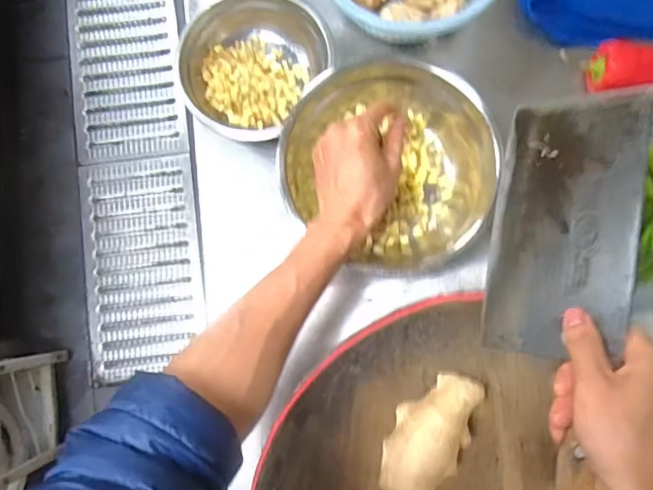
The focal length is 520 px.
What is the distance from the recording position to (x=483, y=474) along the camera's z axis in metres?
0.448

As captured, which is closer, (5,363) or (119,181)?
(5,363)

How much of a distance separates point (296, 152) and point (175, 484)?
336 millimetres

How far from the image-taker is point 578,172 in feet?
1.221

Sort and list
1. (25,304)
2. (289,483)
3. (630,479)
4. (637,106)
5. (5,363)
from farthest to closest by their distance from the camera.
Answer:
(25,304) → (5,363) → (289,483) → (637,106) → (630,479)

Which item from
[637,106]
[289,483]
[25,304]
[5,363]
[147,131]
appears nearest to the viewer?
[637,106]

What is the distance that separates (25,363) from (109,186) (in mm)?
505

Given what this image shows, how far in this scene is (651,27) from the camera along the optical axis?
57.9cm

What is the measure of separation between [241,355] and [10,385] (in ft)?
3.184

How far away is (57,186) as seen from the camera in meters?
1.342

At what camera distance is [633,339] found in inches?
12.51

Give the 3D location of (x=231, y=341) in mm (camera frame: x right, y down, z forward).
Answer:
(-61, 62, 334)

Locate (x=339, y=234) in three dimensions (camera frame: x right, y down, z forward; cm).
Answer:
(1.1, -0.8, 40.7)

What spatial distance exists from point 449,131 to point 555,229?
248mm

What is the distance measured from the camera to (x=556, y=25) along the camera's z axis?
0.570m

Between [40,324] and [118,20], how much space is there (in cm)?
84.5

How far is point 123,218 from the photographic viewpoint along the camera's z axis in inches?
54.94

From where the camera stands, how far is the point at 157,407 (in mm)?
281

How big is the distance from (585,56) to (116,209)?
1.180m

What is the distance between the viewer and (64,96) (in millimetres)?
1388

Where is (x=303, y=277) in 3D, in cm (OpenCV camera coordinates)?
(-1.7, 2.3, 37.9)

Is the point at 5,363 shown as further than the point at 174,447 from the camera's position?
Yes

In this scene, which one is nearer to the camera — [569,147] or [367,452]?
[569,147]
